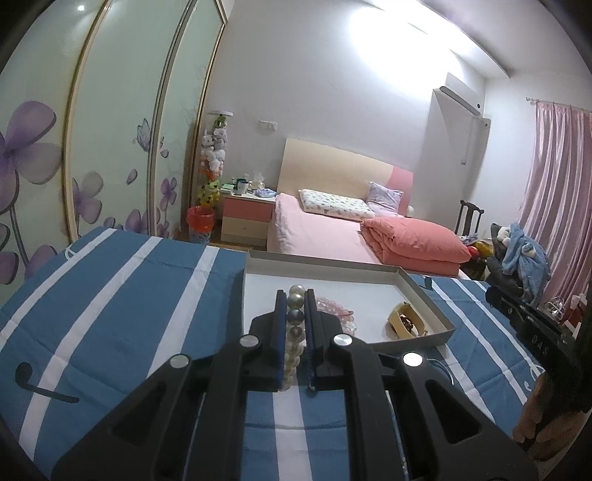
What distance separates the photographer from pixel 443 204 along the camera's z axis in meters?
2.516

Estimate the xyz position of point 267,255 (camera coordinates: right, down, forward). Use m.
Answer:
(-0.049, 0.025, 0.400)

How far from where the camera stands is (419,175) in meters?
2.331

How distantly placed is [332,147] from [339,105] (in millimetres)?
470

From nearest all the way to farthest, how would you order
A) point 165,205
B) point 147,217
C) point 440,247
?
point 440,247 → point 147,217 → point 165,205

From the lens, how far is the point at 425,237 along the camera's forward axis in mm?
1236

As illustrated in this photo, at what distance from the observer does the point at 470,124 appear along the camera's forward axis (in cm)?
210.3

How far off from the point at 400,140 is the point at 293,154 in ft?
4.015

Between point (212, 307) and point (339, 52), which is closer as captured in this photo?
point (212, 307)

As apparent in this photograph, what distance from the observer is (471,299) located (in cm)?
44.8

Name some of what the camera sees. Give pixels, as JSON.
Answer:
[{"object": "pearl bracelet", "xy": [294, 333]}]

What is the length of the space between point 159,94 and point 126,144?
42.8cm

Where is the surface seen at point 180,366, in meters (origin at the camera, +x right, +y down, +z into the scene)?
(-0.039, 0.042, 0.061)

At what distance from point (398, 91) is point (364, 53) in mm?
572

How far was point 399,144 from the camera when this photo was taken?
2170 mm

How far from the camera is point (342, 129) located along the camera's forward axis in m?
2.058

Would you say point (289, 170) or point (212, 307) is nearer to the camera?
point (212, 307)

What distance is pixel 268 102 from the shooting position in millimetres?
1877
